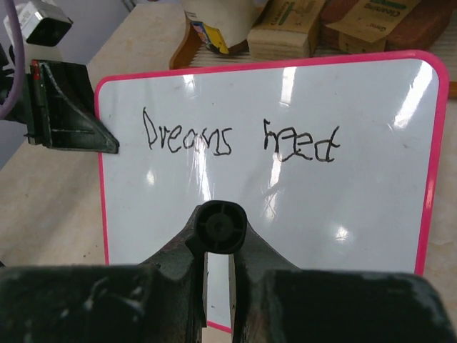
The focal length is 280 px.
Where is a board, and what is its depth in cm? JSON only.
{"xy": [323, 146], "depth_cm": 23.7}
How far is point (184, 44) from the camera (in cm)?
55.4
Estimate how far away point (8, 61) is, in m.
0.345
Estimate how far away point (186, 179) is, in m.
0.298
